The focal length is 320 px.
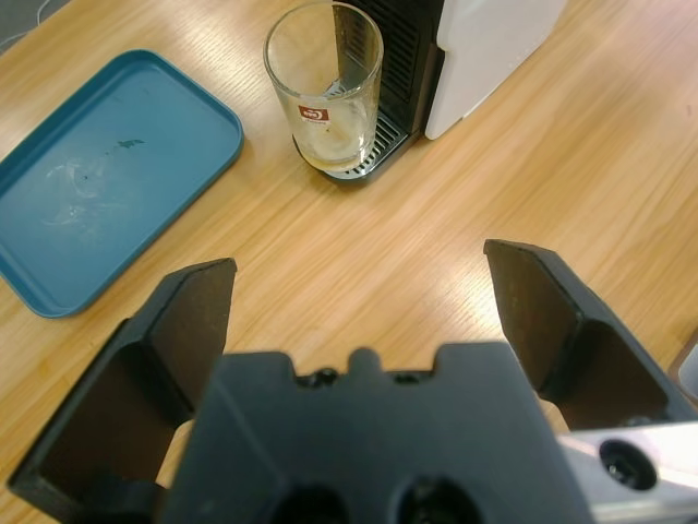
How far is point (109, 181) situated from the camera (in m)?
0.294

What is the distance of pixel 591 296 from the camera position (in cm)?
7.7

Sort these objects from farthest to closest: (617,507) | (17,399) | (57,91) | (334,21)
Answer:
(57,91) > (17,399) > (334,21) > (617,507)

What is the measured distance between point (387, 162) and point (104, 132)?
271 millimetres

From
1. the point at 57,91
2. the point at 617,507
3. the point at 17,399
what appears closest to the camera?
the point at 617,507

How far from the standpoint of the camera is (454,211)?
0.940 feet

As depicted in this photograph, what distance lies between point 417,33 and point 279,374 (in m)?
0.222

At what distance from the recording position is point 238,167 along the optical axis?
0.298m

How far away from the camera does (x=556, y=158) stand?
296 millimetres

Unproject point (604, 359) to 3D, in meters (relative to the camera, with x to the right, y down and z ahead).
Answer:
(0.055, 0.017, 0.071)

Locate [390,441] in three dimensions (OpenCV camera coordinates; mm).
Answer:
(5, 22, 45)

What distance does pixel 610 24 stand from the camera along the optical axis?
32.8cm

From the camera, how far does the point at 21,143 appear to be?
0.959 feet

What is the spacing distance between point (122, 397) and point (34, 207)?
34.4 cm

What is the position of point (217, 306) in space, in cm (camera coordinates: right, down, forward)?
(-4.4, 0.7, 10.4)

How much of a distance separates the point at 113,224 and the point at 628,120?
1.596ft

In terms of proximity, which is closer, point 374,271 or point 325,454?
point 325,454

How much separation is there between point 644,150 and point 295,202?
1.077ft

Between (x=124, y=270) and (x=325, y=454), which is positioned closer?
(x=325, y=454)

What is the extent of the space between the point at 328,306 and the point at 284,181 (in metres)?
0.122

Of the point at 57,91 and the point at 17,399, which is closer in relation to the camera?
the point at 17,399

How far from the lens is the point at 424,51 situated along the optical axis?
0.656 feet

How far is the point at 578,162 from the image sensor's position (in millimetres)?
295
